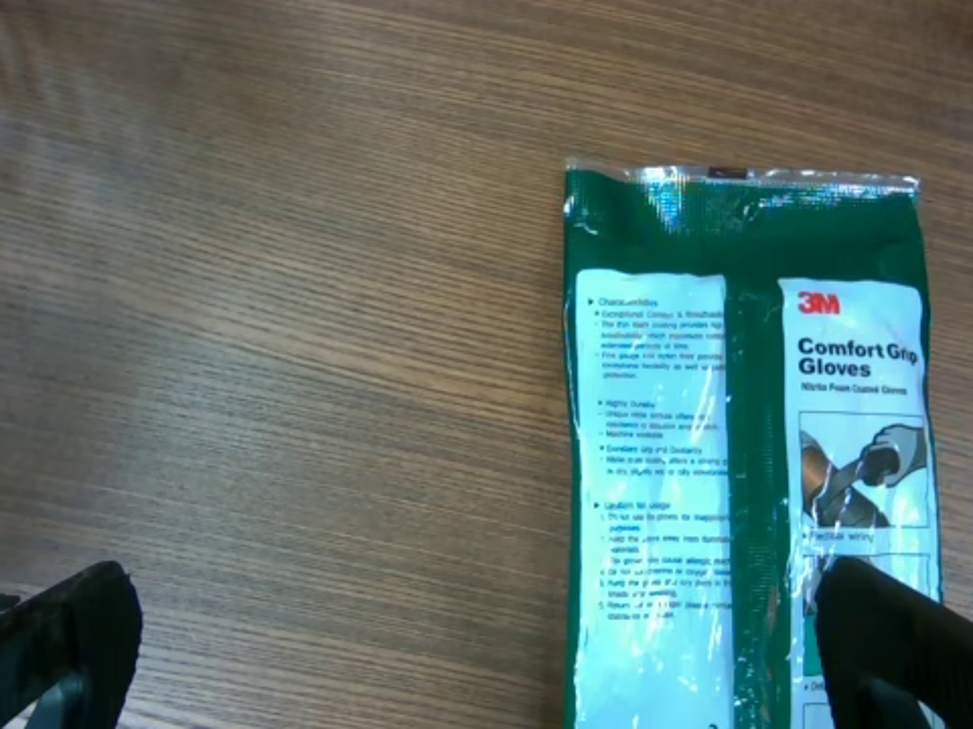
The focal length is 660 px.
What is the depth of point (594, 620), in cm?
21.3
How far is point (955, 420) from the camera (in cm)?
24.3
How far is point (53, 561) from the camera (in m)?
0.220
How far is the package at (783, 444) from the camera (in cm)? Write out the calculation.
Physical size ~ 12.7 cm
Edges: (575, 446), (932, 444)
Apparent size = sqrt((932 - 575)**2 + (446 - 444)**2) = 357 px
Distance = focal length * physical size / apparent size = 660 * 12.7 / 357 = 23.5 cm
